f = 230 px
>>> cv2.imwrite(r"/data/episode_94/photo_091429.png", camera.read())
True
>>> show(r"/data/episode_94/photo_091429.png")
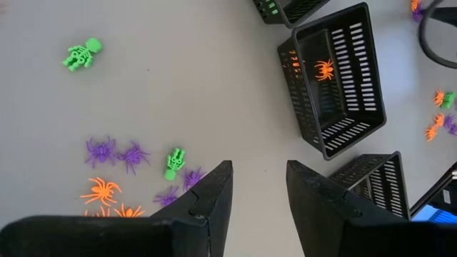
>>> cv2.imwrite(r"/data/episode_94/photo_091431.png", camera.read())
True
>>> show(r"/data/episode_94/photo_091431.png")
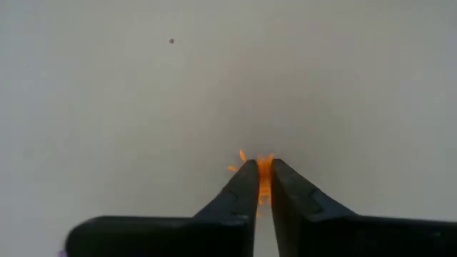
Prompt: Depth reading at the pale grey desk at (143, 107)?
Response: The camera is separated from the pale grey desk at (143, 107) by 11.2 cm.

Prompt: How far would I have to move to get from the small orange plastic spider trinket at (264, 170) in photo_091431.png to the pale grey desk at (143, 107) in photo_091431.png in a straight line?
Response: Going straight from the small orange plastic spider trinket at (264, 170) in photo_091431.png to the pale grey desk at (143, 107) in photo_091431.png covers 6.5 cm.

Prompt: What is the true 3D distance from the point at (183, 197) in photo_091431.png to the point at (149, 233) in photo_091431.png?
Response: From the point at (183, 197) in photo_091431.png to the point at (149, 233) in photo_091431.png it is 8.2 cm.

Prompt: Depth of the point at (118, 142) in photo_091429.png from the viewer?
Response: Along the camera's viewing axis, the point at (118, 142) in photo_091429.png is 23.1 cm out.

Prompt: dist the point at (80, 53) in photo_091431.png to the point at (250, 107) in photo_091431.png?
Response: Measured in 3D, the distance from the point at (80, 53) in photo_091431.png to the point at (250, 107) in photo_091431.png is 8.6 cm.

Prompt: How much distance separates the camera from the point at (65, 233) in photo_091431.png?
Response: The depth at the point at (65, 233) in photo_091431.png is 12.1 cm.

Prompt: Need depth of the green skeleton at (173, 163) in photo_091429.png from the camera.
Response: The green skeleton at (173, 163) in photo_091429.png appears at a camera distance of 25.1 cm.

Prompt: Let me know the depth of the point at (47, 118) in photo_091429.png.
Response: From the lens, the point at (47, 118) in photo_091429.png is about 20.4 cm away.

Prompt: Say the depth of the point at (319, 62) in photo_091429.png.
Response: The point at (319, 62) in photo_091429.png has a depth from the camera of 31.2 cm.

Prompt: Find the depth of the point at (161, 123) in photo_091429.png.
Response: In camera coordinates, the point at (161, 123) in photo_091429.png has a depth of 24.4 cm.

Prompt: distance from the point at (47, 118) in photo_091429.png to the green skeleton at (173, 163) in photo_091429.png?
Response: Straight-line distance, the point at (47, 118) in photo_091429.png to the green skeleton at (173, 163) in photo_091429.png: 12.1 cm.

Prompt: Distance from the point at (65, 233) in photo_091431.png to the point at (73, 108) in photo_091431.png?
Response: The Euclidean distance from the point at (73, 108) in photo_091431.png to the point at (65, 233) in photo_091431.png measures 6.7 cm.

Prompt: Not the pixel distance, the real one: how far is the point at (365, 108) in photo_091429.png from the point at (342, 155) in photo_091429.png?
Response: A string stretched from the point at (365, 108) in photo_091429.png to the point at (342, 155) in photo_091429.png would measure 8.2 cm.

